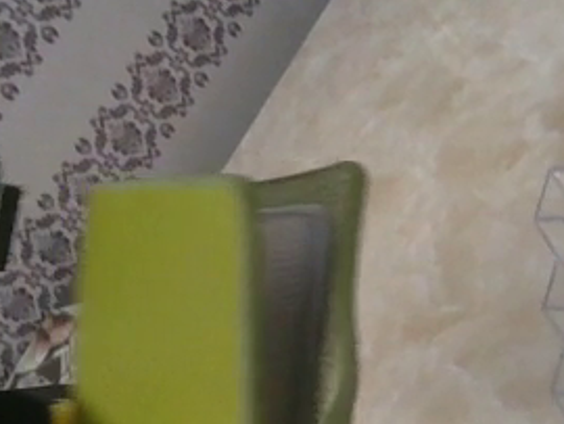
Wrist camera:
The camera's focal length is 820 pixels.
The camera is separated from point 32,151 by 72.5 centimetres.
Of point 95,257 and point 329,105, the one nearer the lens is point 95,257.
Looking at point 260,26 and point 418,161, the one further back is point 260,26.
